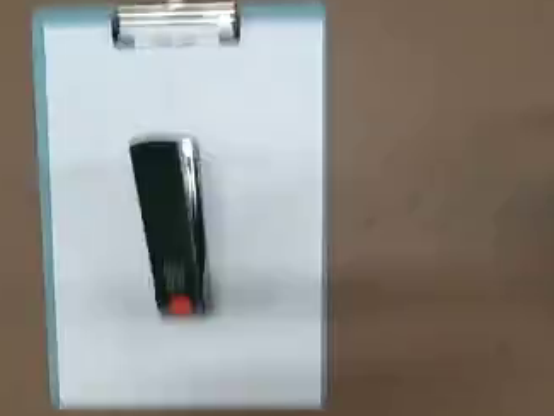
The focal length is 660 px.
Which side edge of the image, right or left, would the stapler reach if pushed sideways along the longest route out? right
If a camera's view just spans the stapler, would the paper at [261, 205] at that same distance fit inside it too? no
